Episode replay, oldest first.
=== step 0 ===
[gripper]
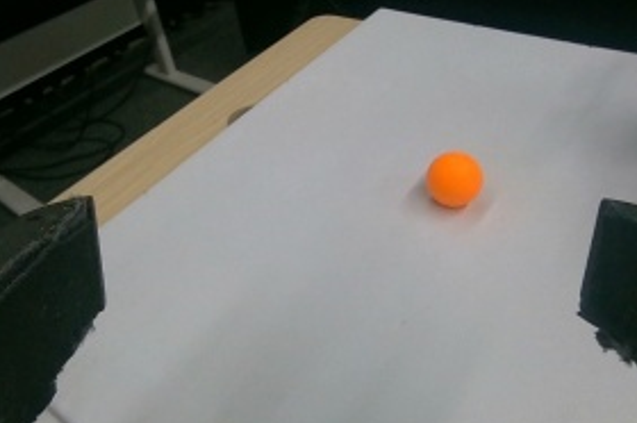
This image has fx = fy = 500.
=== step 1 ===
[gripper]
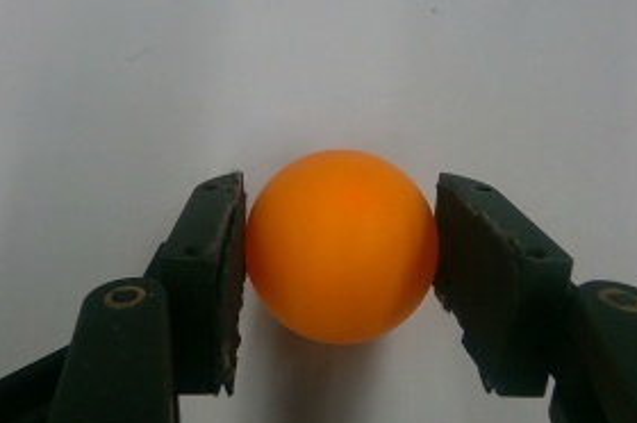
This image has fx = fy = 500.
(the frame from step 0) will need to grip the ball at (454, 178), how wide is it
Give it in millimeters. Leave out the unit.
40

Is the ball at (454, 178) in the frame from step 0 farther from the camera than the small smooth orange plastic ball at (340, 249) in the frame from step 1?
yep

